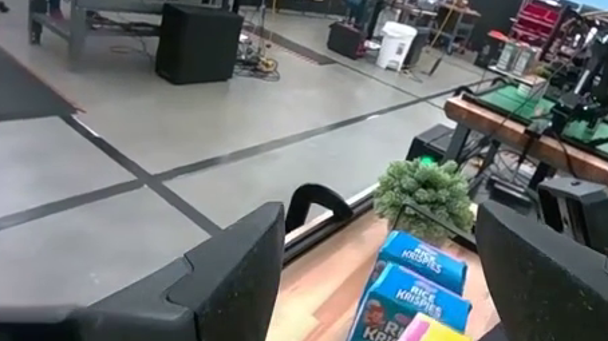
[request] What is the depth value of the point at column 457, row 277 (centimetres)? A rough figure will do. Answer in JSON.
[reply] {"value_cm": 35}
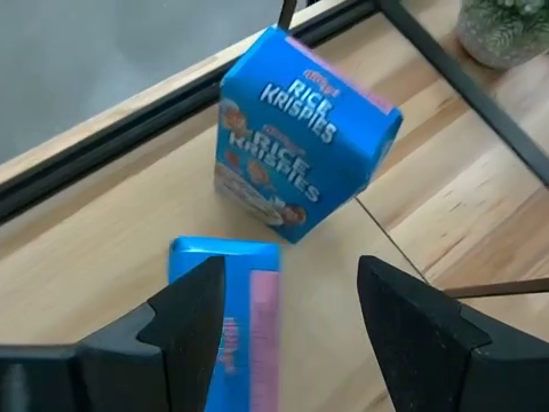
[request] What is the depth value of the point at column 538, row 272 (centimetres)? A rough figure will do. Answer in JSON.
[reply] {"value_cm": 35}
